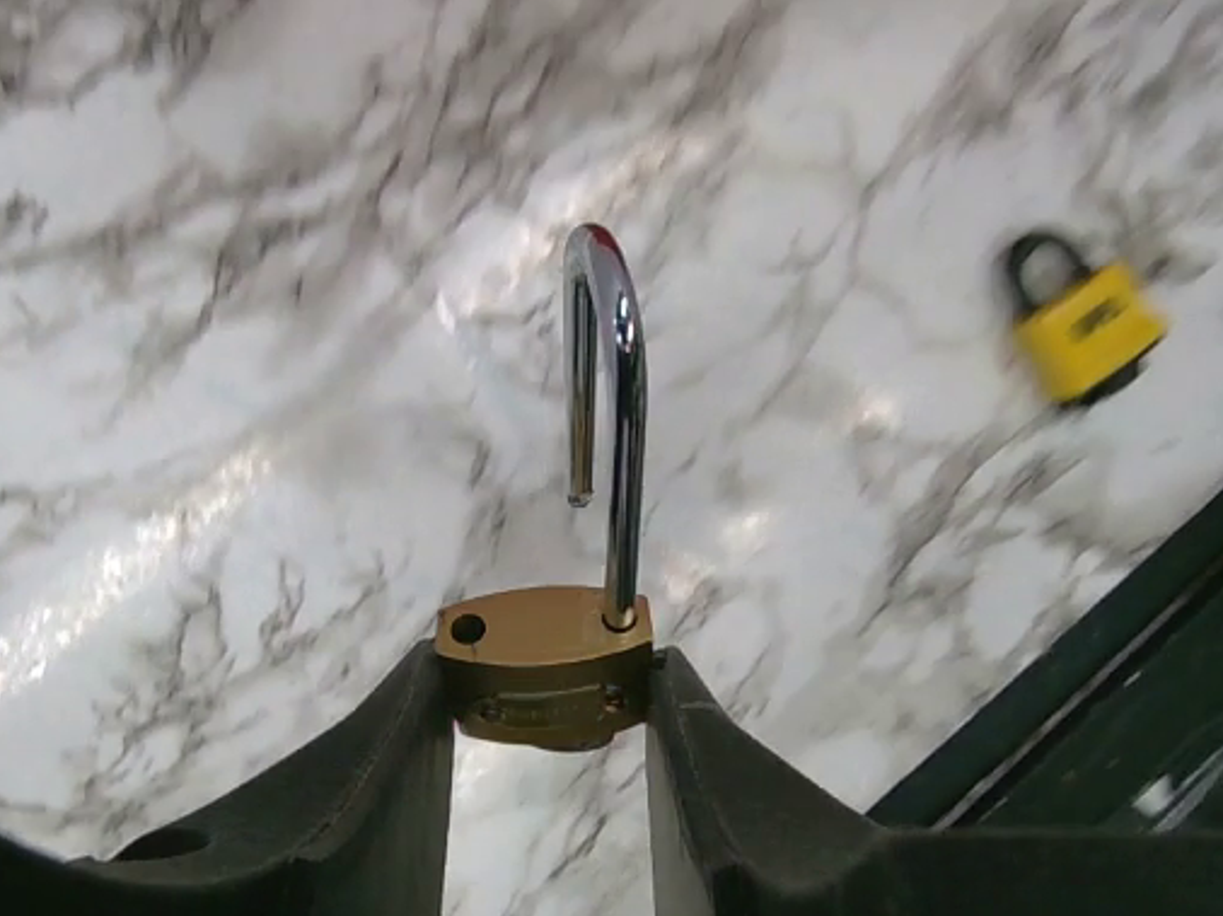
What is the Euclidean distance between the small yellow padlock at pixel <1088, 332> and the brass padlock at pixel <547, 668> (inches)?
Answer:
Roughly 12.6 inches
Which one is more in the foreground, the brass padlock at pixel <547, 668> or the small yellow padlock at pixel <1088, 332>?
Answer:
The brass padlock
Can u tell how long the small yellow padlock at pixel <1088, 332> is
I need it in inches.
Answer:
Roughly 2.7 inches
